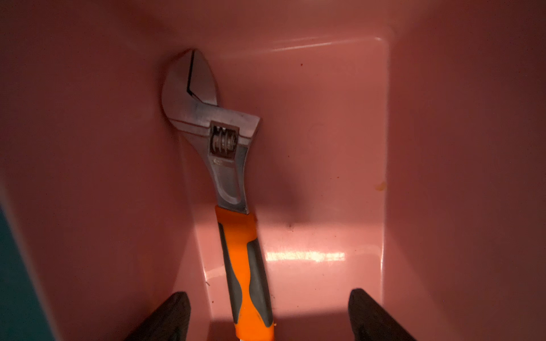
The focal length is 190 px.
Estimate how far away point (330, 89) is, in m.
0.114
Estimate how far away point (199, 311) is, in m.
0.135
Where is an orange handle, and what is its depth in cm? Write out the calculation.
Pixel: (245, 270)
Edges: (226, 276), (264, 270)
Size in pixels = sqrt((264 - 226)^2 + (276 - 270)^2) = 38 px
Physical size ≈ 2.5 cm
Distance = focal length * physical size / size in pixels = 190 * 2.5 / 38 = 12.5 cm
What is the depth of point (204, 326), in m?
0.141
